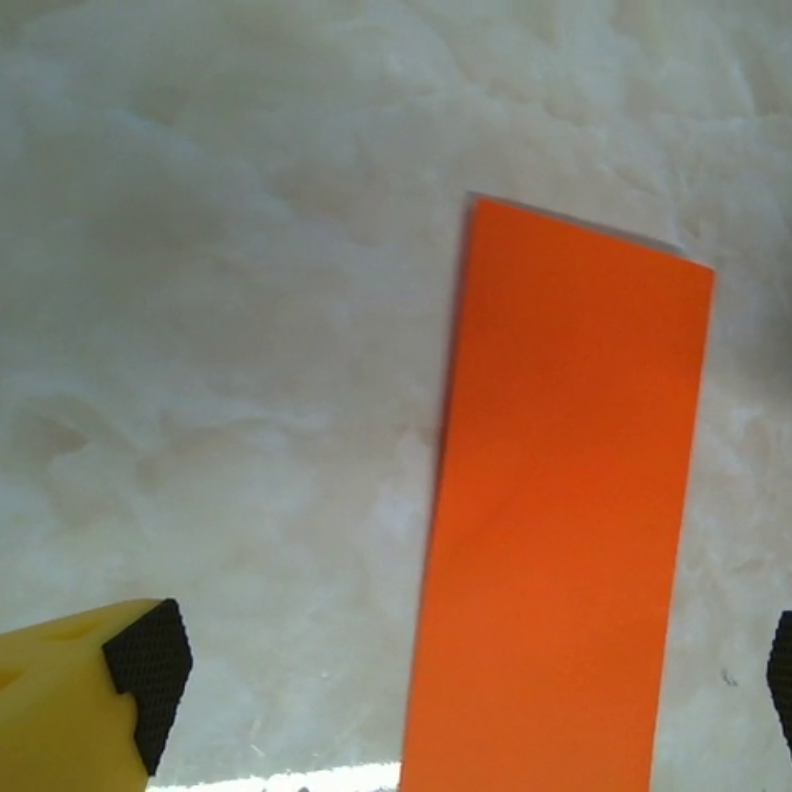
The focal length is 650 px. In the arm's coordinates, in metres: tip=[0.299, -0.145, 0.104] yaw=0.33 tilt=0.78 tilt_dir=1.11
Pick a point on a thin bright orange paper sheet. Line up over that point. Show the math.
Thin bright orange paper sheet: pixel (581, 330)
Where the gripper would land: (280, 550)
Error right in the image ≈ 0.098 m
Error up in the image ≈ 0.066 m
Image right, in the arm's axes = (cos(yaw), sin(yaw)) = (cos(0.33), sin(0.33)) = (0.946, 0.324)
Image up, in the arm's axes = (-sin(yaw), cos(yaw)) = (-0.324, 0.946)
Move = error right × image right + error up × image up = 0.098 × (0.946, 0.324) + 0.066 × (-0.324, 0.946) = (0.071, 0.094) m
New position = tip + move = (0.299, -0.145) + (0.071, 0.094) = (0.370, -0.051) m
Distance to move = √(0.071² + 0.094²) = 0.118 m
Lined up to begin with (within 0.02 m)? 0.118 ≥ 0.02, so no
